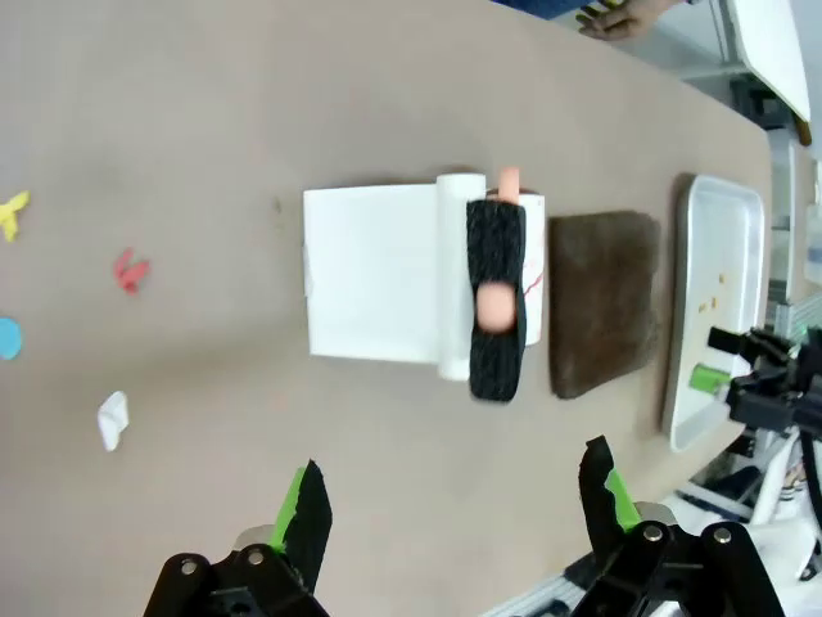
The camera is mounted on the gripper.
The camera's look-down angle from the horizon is 59 deg.
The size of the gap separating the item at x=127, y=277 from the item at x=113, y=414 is 6 centimetres.
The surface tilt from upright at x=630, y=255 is 86 deg.
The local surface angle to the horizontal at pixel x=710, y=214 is 1 deg.
